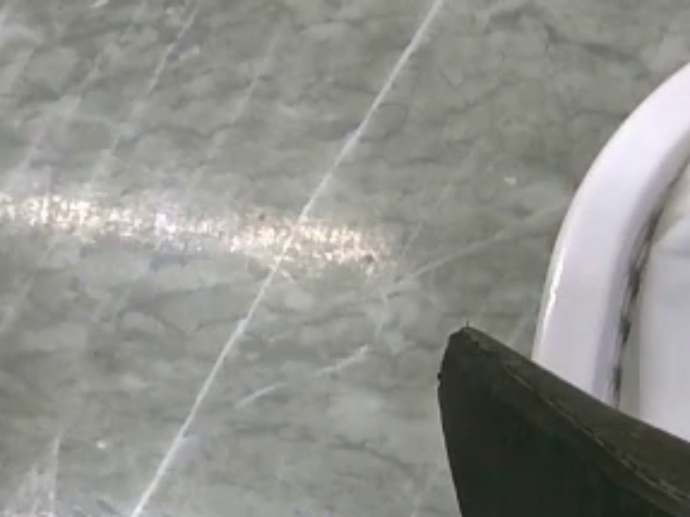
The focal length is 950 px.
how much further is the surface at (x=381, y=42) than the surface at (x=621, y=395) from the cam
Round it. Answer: 9 cm
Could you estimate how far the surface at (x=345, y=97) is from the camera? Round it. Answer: 31 cm
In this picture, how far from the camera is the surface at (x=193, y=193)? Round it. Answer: 32 cm
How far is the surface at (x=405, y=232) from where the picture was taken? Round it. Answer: 30 cm
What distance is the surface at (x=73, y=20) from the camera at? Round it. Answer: 34 cm
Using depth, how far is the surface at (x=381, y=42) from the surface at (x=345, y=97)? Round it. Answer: 2 cm
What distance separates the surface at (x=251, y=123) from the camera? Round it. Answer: 32 cm
